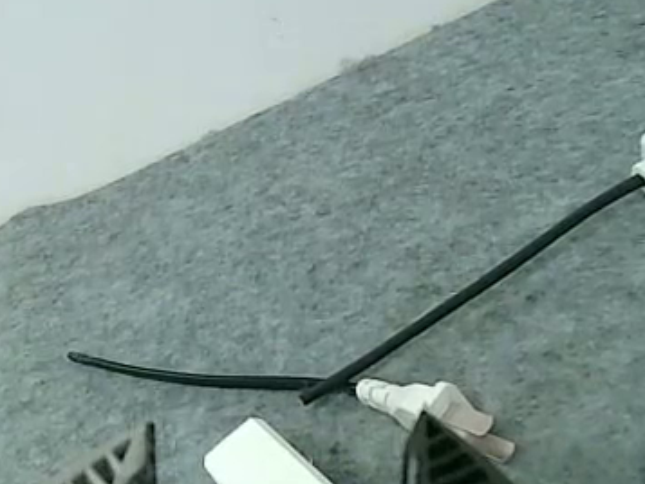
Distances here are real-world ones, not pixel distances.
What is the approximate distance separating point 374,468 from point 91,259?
19.5 cm

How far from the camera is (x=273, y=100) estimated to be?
426mm

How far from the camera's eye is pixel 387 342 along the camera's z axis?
26.5cm

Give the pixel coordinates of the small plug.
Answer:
[432, 405]

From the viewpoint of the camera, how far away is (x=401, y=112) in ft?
1.247

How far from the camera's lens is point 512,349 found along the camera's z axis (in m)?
0.255

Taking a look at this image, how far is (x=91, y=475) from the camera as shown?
10.5cm

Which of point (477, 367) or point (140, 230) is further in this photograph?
point (140, 230)

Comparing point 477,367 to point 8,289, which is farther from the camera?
point 8,289

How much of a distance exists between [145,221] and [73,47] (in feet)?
0.293

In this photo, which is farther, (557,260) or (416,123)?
(416,123)

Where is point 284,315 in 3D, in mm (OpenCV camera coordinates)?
(-14, 27, 301)

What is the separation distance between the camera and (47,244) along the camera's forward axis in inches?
15.73

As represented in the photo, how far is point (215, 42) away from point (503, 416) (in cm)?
24.5

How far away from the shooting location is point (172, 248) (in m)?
0.360

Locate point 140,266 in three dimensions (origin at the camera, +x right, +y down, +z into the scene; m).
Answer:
(-0.081, 0.011, 0.357)

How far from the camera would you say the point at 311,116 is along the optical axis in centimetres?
40.6

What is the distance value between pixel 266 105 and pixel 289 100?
12 millimetres
